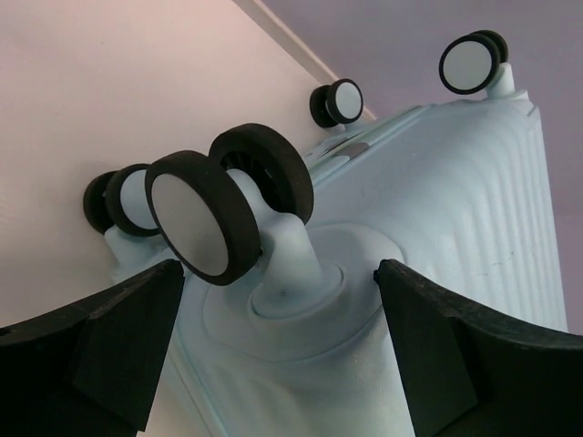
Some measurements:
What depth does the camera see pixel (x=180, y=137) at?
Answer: Close to 13 inches.
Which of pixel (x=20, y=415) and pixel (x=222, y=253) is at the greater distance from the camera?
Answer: Pixel (x=222, y=253) is more distant.
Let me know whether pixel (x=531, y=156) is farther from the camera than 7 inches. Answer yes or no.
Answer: yes
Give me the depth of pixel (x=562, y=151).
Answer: About 23 inches from the camera.
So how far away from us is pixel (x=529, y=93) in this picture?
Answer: It's about 18 inches away.
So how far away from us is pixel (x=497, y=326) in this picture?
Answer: That's 3 inches.
